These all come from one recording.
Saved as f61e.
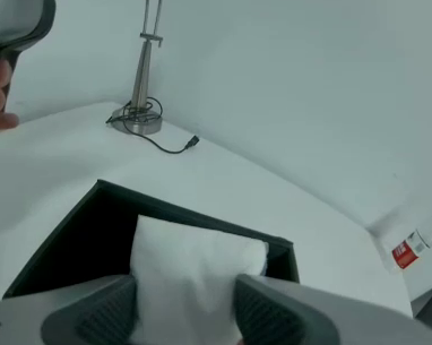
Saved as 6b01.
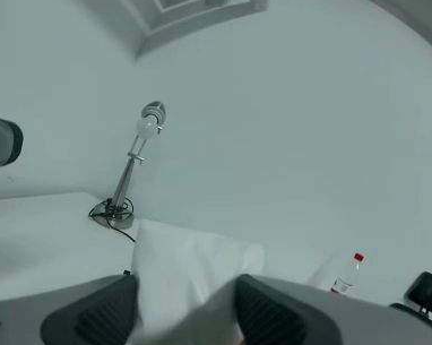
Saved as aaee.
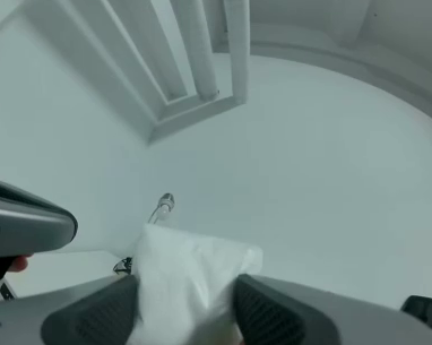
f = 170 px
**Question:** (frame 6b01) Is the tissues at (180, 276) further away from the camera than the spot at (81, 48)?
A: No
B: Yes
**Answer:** A

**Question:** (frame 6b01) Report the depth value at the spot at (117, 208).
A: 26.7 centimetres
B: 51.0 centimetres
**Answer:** B

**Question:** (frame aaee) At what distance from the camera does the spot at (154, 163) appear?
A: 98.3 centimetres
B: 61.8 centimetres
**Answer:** A

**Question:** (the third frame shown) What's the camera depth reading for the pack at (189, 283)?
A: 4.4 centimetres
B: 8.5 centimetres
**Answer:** B

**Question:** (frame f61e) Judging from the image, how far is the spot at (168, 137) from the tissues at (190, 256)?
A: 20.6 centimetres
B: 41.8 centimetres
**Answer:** B

